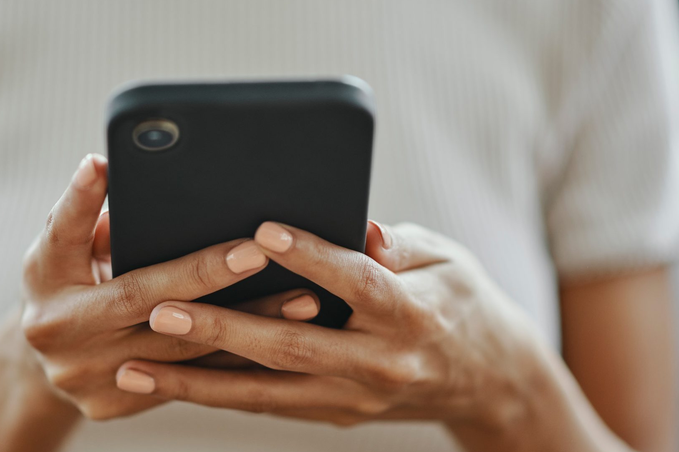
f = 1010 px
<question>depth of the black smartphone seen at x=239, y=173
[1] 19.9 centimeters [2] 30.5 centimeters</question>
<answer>2</answer>
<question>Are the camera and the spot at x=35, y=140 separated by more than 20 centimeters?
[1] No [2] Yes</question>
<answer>2</answer>
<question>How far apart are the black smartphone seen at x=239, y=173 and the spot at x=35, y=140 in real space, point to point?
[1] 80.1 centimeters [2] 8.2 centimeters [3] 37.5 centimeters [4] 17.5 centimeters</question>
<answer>4</answer>
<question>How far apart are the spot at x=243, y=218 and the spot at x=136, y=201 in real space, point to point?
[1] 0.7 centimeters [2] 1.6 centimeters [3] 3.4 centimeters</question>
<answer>3</answer>
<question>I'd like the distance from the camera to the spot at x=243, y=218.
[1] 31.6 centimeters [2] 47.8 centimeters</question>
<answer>1</answer>
